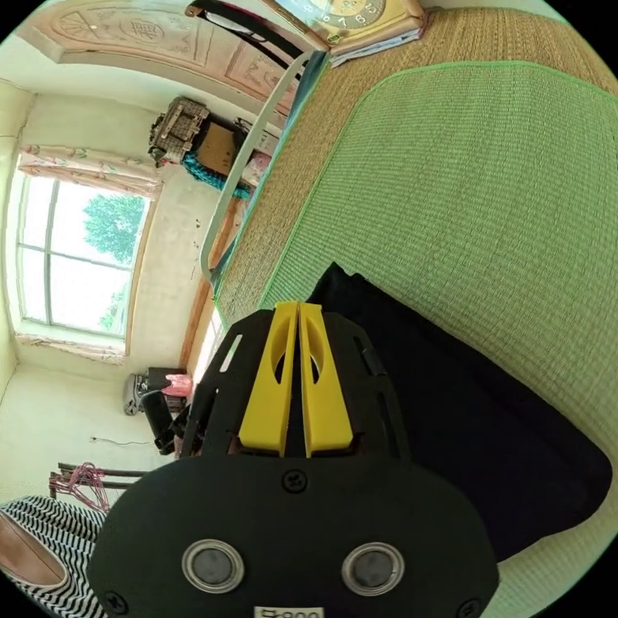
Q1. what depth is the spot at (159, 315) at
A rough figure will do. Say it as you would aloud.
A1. nine feet

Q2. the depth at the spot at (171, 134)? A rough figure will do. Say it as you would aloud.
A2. four feet

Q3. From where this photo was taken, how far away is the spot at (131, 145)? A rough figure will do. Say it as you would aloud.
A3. five feet

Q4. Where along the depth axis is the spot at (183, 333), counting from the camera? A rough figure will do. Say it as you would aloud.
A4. ten feet

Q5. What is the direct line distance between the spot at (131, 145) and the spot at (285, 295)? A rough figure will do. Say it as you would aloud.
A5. nine feet

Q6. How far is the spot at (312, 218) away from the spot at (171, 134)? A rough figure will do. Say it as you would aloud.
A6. six feet

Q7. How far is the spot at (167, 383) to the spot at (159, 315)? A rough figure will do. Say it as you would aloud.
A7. three feet

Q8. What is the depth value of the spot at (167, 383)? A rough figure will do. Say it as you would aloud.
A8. nine feet

